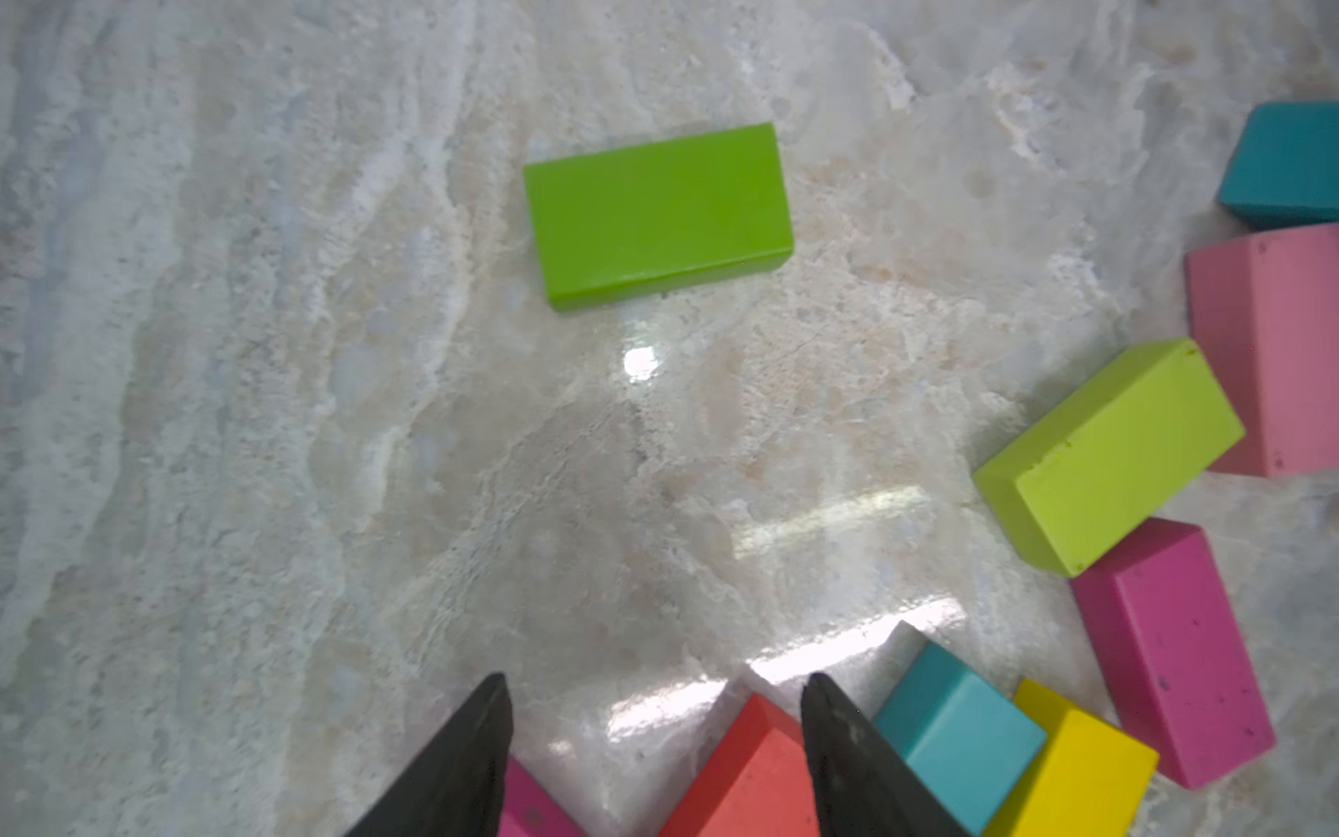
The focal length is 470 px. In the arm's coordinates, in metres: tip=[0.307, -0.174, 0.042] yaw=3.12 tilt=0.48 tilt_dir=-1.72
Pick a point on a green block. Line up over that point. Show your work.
Green block: pixel (656, 213)
Where the gripper would land: (652, 627)
Offset right in the image ≈ 0.000 m
Offset up in the image ≈ 0.096 m
Image right, in the arm's axes = (cos(yaw), sin(yaw)) = (cos(3.12), sin(3.12)) = (-1.000, 0.022)
Image up, in the arm's axes = (-sin(yaw), cos(yaw)) = (-0.022, -1.000)
Move = offset right × image right + offset up × image up = 0.000 × (-1.000, 0.022) + 0.096 × (-0.022, -1.000) = (-0.002, -0.096) m
New position = tip + move = (0.307, -0.174) + (-0.002, -0.096) = (0.305, -0.270) m
Distance to move = √((-0.002)² + (-0.096)²) = 0.096 m
Lined up to begin with (within 0.02 m)? 0.096 ≥ 0.02, so no
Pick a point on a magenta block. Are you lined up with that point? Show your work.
Magenta block: pixel (532, 804)
Where the gripper would land: (652, 627)
Offset right in the image ≈ -0.031 m
Offset up in the image ≈ -0.039 m
Image right, in the arm's axes = (cos(yaw), sin(yaw)) = (cos(3.12), sin(3.12)) = (-1.000, 0.022)
Image up, in the arm's axes = (-sin(yaw), cos(yaw)) = (-0.022, -1.000)
Move = offset right × image right + offset up × image up = -0.031 × (-1.000, 0.022) + (-0.039) × (-0.022, -1.000) = (0.032, 0.038) m
New position = tip + move = (0.307, -0.174) + (0.032, 0.038) = (0.339, -0.136) m
Distance to move = √(0.032² + 0.038²) = 0.050 m
Lined up (within 0.02 m)? 0.050 ≥ 0.02, so no
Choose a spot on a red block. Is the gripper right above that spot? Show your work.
Red block: pixel (747, 775)
Where the gripper would land: (652, 627)
Offset right in the image ≈ 0.023 m
Offset up in the image ≈ -0.030 m
Image right, in the arm's axes = (cos(yaw), sin(yaw)) = (cos(3.12), sin(3.12)) = (-1.000, 0.022)
Image up, in the arm's axes = (-sin(yaw), cos(yaw)) = (-0.022, -1.000)
Move = offset right × image right + offset up × image up = 0.023 × (-1.000, 0.022) + (-0.030) × (-0.022, -1.000) = (-0.022, 0.031) m
New position = tip + move = (0.307, -0.174) + (-0.022, 0.031) = (0.285, -0.143) m
Distance to move = √((-0.022)² + 0.031²) = 0.038 m
Lined up (within 0.02 m)? 0.038 ≥ 0.02, so no
